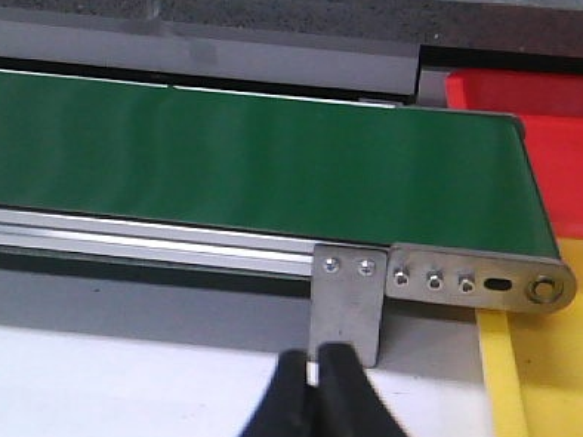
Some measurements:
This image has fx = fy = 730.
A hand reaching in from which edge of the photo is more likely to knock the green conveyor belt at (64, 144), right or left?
left
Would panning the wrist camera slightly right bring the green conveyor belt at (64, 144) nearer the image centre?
no
